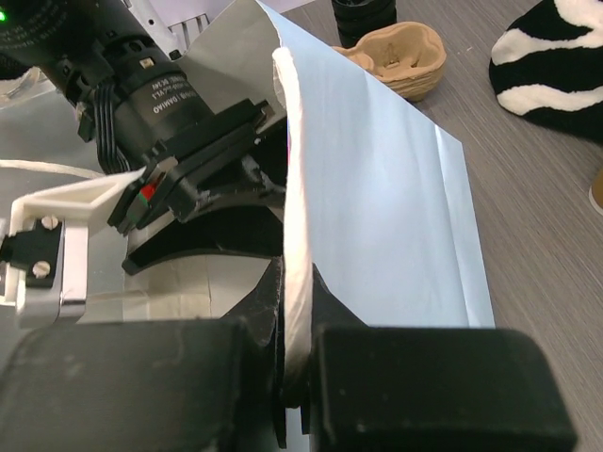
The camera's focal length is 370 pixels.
Question: Range to the point at <86, 68> (inches)? No need to be exact.
Answer: 7 in.

Question: Figure out whether the point at <333, 314> or the point at <26, 118> is nearer the camera.
Answer: The point at <333, 314>.

Question: Less than 7 in from the camera: is that where the point at <250, 251> is?
Answer: Nope.

Question: At what distance from the camera does the point at <298, 298> appear (inches)? No need to be exact.
Answer: 4 in.

